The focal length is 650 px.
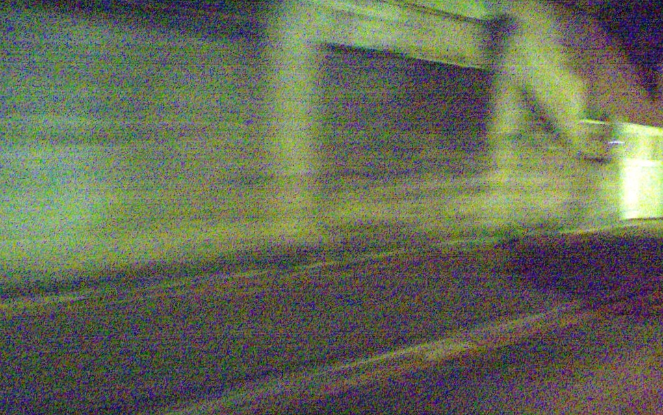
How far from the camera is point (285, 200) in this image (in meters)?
6.85

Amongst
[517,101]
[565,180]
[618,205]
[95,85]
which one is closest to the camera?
[95,85]

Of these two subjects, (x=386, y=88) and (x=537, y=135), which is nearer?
(x=386, y=88)

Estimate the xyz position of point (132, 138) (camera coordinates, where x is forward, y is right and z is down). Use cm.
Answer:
(586, -177, -59)

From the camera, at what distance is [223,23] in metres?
6.46

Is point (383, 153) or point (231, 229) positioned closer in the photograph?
point (231, 229)

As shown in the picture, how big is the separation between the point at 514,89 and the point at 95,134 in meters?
5.84

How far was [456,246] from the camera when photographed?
8.29 m

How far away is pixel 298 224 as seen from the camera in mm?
6955

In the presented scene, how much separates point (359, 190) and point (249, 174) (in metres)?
1.43

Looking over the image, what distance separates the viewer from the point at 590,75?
13.5 m

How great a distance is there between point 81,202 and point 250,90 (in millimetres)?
1925

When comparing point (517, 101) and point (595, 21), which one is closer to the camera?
point (517, 101)

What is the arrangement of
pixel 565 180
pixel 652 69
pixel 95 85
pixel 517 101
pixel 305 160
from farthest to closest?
pixel 652 69 → pixel 565 180 → pixel 517 101 → pixel 305 160 → pixel 95 85

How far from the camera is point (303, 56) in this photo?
22.6 feet

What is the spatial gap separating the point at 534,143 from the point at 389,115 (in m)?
2.90

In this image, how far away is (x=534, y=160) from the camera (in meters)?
9.40

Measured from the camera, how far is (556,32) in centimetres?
1262

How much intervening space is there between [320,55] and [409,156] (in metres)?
1.71

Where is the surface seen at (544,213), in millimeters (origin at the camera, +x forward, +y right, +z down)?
(9592, 3218, 84)

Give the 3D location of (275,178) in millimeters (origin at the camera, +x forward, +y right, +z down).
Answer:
(6759, -578, -293)

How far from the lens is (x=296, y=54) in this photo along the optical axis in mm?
6833

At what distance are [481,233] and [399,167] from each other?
177 cm
